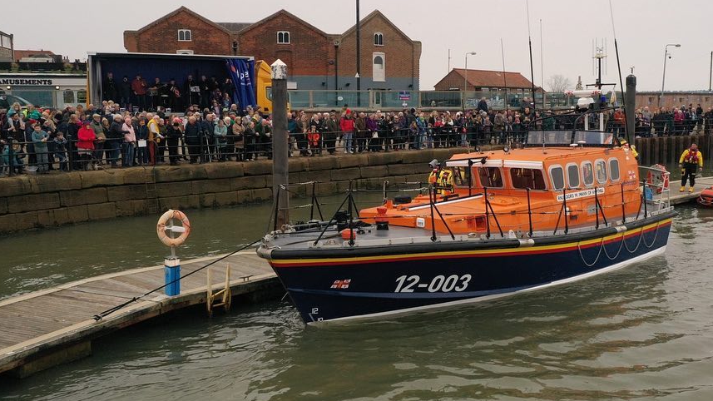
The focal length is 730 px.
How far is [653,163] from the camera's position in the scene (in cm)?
3346

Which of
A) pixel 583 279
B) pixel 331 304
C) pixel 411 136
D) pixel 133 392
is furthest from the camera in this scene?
pixel 411 136

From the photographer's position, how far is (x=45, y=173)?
60.9 ft

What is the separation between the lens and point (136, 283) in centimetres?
1193

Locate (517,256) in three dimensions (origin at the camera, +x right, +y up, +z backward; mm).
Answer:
(2604, -906, -11596)

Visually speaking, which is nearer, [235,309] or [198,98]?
[235,309]

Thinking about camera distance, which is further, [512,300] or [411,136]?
[411,136]

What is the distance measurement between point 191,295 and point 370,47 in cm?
3824

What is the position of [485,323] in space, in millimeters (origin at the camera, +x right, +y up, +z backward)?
(1981, -1885, -11066)

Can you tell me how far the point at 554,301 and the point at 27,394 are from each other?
315 inches

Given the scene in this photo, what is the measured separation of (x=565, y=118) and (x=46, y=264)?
15608 millimetres

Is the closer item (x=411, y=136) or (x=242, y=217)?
(x=242, y=217)

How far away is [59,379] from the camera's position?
30.6 ft

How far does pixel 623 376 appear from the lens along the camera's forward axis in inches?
363

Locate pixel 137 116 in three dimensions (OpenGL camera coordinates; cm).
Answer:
(-624, 242, -2113)

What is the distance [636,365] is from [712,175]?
24243 mm

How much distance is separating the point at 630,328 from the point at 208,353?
6.33m

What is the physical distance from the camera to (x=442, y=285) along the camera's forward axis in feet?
36.5

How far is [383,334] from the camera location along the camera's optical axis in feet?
34.7

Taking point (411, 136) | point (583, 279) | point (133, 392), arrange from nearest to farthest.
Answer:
point (133, 392) → point (583, 279) → point (411, 136)

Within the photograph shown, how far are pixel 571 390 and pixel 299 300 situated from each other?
401 centimetres

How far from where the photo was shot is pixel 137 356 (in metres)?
10.2

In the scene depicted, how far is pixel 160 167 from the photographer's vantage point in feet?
66.8
